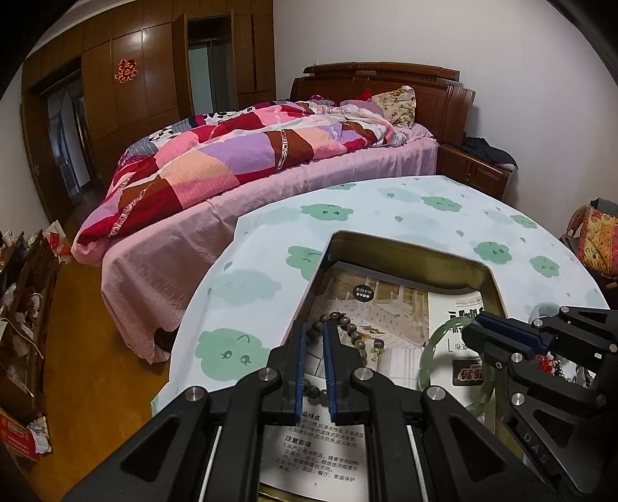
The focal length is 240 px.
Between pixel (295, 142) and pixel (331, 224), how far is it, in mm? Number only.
743

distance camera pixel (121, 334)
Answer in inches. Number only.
23.6

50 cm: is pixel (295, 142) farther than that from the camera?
Yes

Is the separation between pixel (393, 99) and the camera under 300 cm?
Yes

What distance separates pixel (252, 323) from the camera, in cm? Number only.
18.2

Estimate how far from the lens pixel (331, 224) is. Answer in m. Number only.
0.287

